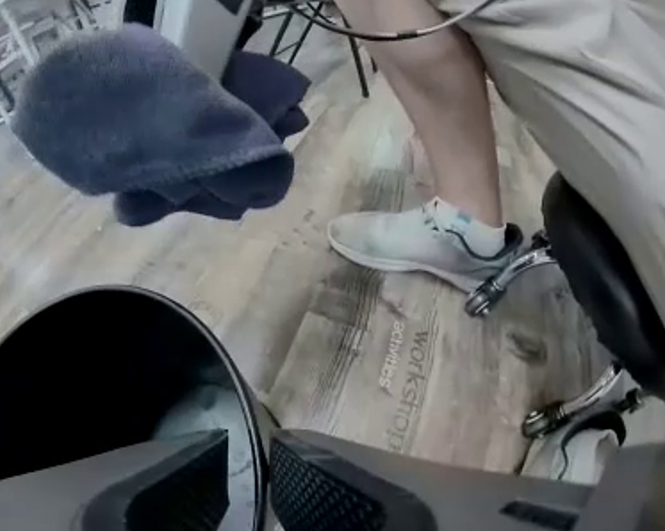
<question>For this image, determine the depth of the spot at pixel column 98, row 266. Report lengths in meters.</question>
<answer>~0.436 m</answer>
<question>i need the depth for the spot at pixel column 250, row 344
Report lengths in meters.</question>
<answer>~0.370 m</answer>
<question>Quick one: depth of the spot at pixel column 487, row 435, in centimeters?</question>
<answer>~31.9 cm</answer>
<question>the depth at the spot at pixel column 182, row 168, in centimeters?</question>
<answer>~8.4 cm</answer>
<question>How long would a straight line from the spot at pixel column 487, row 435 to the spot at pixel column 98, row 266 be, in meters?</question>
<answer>~0.758 m</answer>
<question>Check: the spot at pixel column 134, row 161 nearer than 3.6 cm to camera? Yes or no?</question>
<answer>no</answer>
